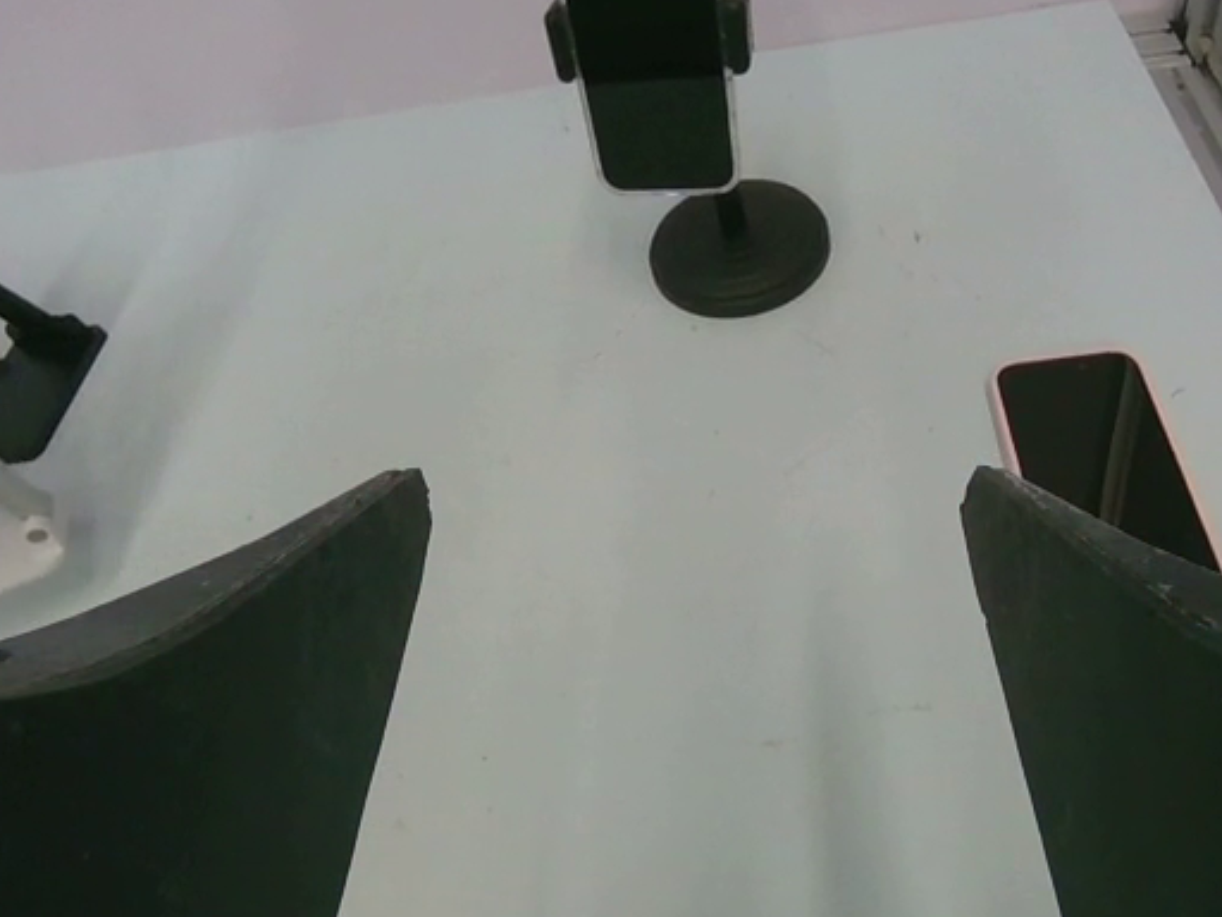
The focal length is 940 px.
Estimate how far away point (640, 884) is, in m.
0.36
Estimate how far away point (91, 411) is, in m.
0.60
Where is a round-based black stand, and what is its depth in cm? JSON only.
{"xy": [733, 254], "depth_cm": 55.6}
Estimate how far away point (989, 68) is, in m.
0.65
